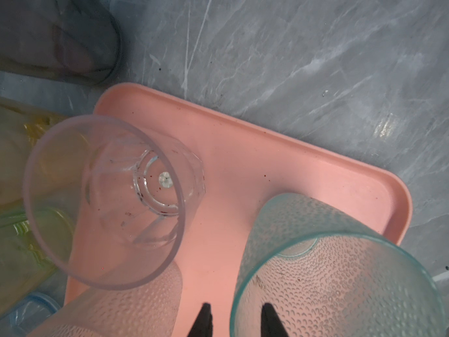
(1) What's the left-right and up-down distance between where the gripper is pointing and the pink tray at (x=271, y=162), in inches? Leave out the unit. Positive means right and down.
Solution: 1.1, -1.0
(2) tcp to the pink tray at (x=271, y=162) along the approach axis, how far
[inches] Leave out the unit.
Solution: 4.5
